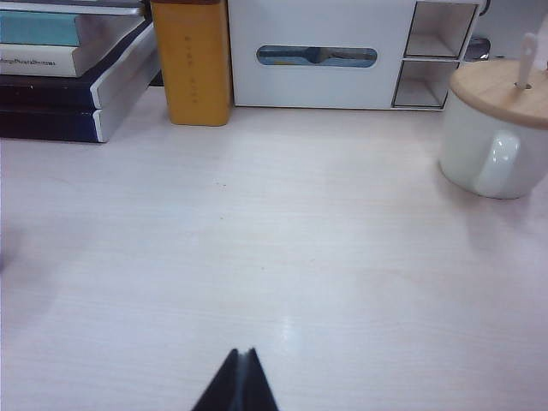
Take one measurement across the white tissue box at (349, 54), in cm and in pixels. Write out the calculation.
Physical size ≈ 23.2 cm
Edge pixels: (232, 54), (463, 54)
Size in pixels = 463 - 232 = 231 px
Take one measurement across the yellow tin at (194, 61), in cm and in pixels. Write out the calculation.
Physical size ≈ 6.2 cm
Edge pixels: (161, 65), (228, 59)
Size in pixels = √((228 - 161)² + (65 - 59)²) = 67 px
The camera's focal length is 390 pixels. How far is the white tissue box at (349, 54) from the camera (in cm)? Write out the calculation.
Distance from the camera = focal length × physical size / size in pixels = 390 × 23.2 / 231 = 39.2 cm
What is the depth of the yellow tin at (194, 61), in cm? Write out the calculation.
Distance from the camera = focal length × physical size / size in pixels = 390 × 6.2 / 67 = 36.1 cm
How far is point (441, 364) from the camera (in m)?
0.21
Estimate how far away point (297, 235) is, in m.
0.28
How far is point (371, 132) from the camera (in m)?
0.40
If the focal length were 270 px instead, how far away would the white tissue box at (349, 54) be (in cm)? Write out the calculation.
Distance from the camera = focal length × physical size / size in pixels = 270 × 23.2 / 231 = 27.1 cm
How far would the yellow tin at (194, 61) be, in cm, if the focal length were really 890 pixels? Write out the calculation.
Distance from the camera = focal length × physical size / size in pixels = 890 × 6.2 / 67 = 82.4 cm
